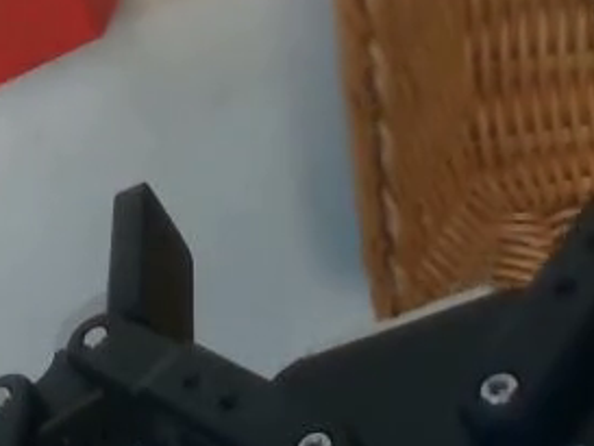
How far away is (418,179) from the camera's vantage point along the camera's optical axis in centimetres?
39.0

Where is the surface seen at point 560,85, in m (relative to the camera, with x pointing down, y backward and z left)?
(-0.041, -0.407, -0.079)

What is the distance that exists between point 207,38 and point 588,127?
0.121 meters

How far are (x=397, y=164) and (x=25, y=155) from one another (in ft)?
0.478

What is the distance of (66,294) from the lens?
19.44 inches

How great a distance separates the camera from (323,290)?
0.484 meters

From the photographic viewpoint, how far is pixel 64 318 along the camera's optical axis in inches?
19.76

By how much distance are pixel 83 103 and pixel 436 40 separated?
0.125 meters

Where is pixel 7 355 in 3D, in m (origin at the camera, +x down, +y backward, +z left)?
(0.052, -0.516, 0.114)

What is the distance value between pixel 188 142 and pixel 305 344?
10.0 cm

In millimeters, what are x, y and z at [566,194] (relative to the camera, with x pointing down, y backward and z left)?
(-9, -432, -86)

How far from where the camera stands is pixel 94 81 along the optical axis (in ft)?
1.421

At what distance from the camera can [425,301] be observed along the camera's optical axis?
0.409 metres

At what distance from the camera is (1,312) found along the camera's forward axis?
502 mm

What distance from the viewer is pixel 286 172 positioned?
0.451 meters

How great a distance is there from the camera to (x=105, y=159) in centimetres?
45.3
